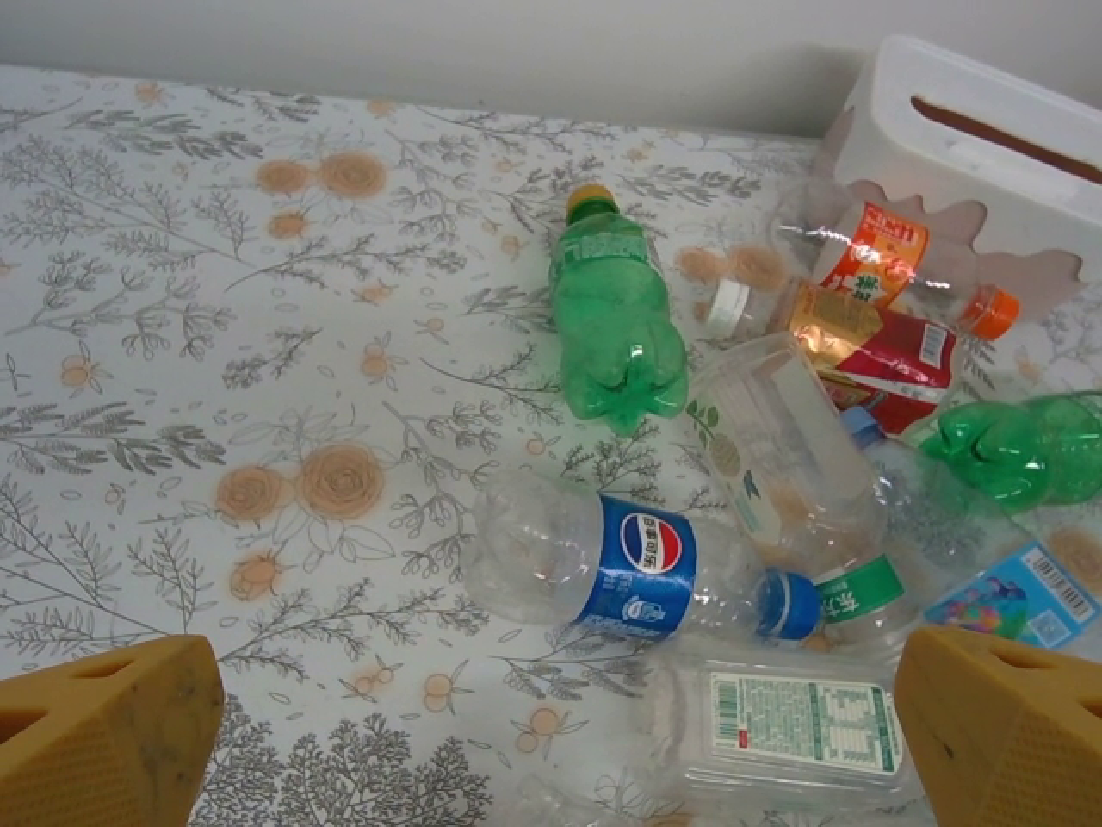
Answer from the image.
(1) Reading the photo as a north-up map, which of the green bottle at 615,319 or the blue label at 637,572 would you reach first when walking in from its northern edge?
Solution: The green bottle
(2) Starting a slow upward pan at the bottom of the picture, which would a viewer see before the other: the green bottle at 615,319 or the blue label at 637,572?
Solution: The blue label
